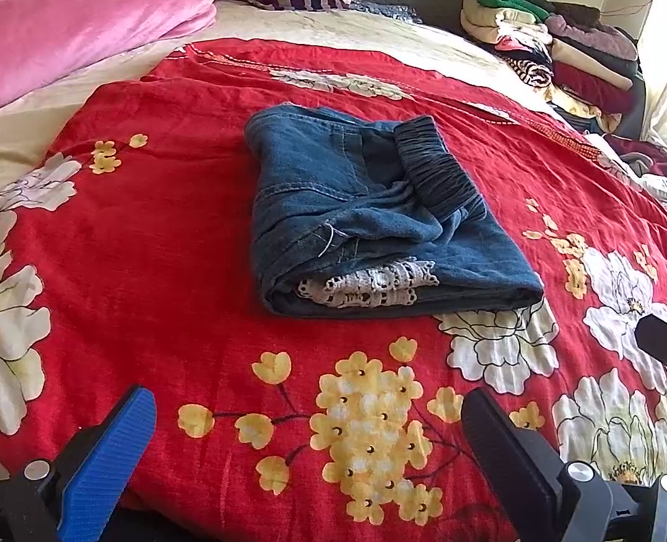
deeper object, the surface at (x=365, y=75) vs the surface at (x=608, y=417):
The surface at (x=365, y=75).
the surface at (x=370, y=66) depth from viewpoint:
62.6 centimetres.
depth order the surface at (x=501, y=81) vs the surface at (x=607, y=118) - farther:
The surface at (x=607, y=118).
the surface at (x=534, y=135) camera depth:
51.1 centimetres.
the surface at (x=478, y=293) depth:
21.8 centimetres.
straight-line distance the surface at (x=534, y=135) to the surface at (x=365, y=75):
28.9 centimetres.
